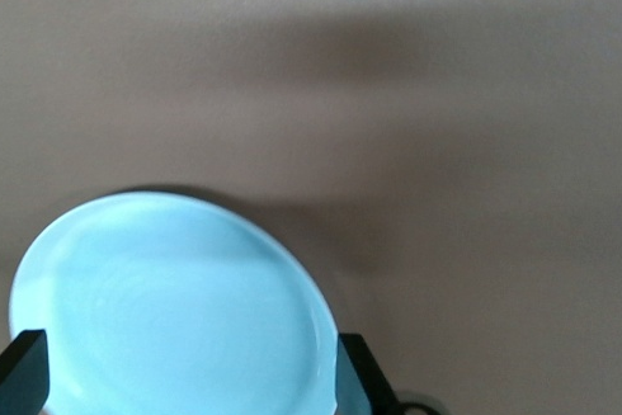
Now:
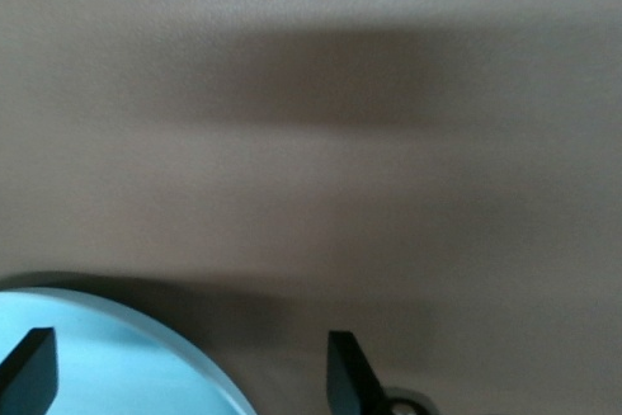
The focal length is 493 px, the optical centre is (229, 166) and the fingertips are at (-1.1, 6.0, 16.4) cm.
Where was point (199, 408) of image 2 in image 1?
[266, 276]
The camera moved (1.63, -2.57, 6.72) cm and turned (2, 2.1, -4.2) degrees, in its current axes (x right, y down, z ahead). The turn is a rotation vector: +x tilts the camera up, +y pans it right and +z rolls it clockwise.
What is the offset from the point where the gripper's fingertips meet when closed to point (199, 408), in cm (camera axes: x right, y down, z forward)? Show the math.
In image 1: (266, 276)
Lens distortion: small
Corrected for the turn = (266, 276) rotated by (-2, -2.1, 4.2) degrees = (239, 296)
Parallax in y = 296 - 408 = -112 px
Pixels from centre = 296 - 166 = 130 px
Depth = (focal length * move down - pixels from centre * move ahead) / parallax = (493 * (-2.57) - 130 * 6.72) / (-112) = (-1267.01 - 873.6) / (-112) = -2140.61 / (-112) = 19.1 cm
Right of the camera = (x - centre x) * depth / focal length = (199 - 229) * 19.1 / 493 = -1.2 cm
Down from the camera = (y - centre y) * depth / focal length = (408 - 166) * 19.1 / 493 = 9.4 cm
Offset = (right, down, depth) - fingertips = (-1.2, 9.4, 19.1) - (-1.1, 6.0, 16.4) = (-0.1, 3.4, 2.7) cm
Between the fingers? no
